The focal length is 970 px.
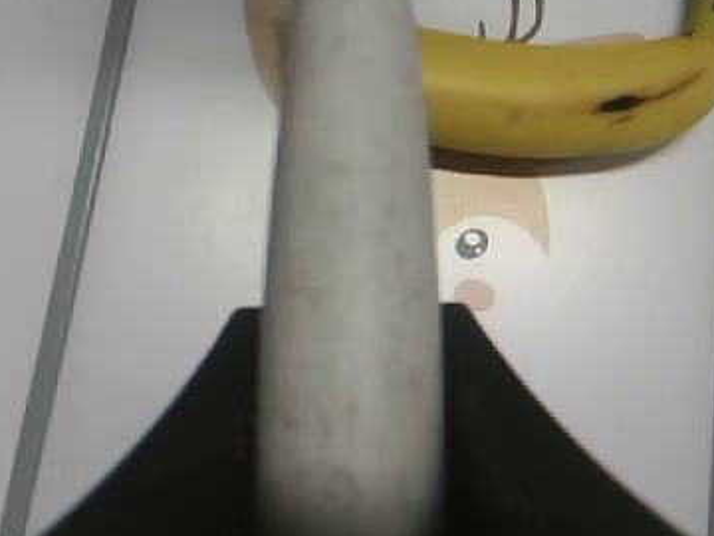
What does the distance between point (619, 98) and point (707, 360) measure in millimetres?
92

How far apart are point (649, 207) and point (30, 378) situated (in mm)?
212

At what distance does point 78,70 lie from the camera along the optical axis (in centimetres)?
33.3

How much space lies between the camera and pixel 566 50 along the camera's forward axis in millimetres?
307

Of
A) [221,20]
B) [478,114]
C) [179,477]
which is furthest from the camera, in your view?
[221,20]

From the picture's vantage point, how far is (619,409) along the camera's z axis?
32.1cm

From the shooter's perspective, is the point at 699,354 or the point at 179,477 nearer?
the point at 179,477

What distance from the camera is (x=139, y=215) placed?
326mm

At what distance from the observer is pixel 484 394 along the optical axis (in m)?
0.10

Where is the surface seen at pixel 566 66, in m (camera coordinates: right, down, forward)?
(0.066, -0.063, 0.302)

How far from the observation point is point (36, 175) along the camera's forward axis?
329 mm

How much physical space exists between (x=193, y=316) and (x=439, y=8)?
13.5 cm

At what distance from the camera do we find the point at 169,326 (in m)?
0.32

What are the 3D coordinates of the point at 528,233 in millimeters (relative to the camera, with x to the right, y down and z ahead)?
(58, -12, 326)

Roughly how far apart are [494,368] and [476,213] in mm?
225

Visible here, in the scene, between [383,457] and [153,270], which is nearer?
[383,457]

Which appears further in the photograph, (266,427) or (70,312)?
(70,312)

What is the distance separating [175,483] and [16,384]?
25.6cm

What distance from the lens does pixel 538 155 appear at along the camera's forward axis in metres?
0.31

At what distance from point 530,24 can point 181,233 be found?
14.0cm

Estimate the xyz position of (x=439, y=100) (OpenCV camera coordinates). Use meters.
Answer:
(0.026, -0.052, 0.301)

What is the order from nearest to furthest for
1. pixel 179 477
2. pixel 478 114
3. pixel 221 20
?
pixel 179 477 → pixel 478 114 → pixel 221 20

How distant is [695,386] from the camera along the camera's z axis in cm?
32.2
